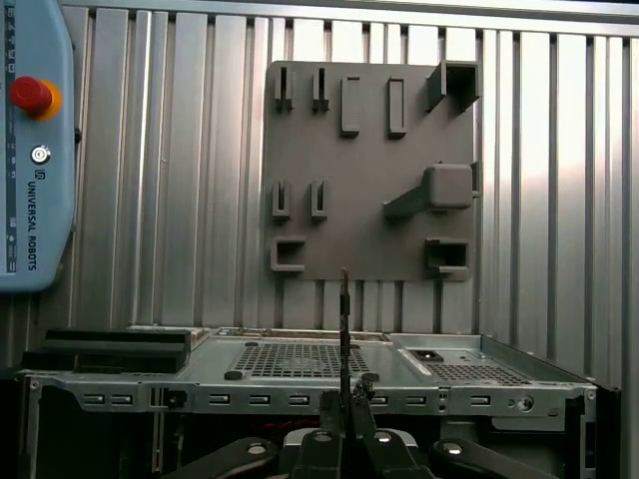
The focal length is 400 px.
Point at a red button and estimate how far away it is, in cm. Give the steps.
Location: (30, 94)
Edges: (22, 108), (40, 81)
Size in pixels = sqrt((40 - 22)**2 + (108 - 81)**2) = 32 px
Physical size ~ 2.8 cm
Distance from the camera = focal length * physical size / size in pixels = 400 * 2.8 / 32 = 35.0 cm
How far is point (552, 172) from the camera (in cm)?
40.3
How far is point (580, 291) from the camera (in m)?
0.397
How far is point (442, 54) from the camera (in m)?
0.406
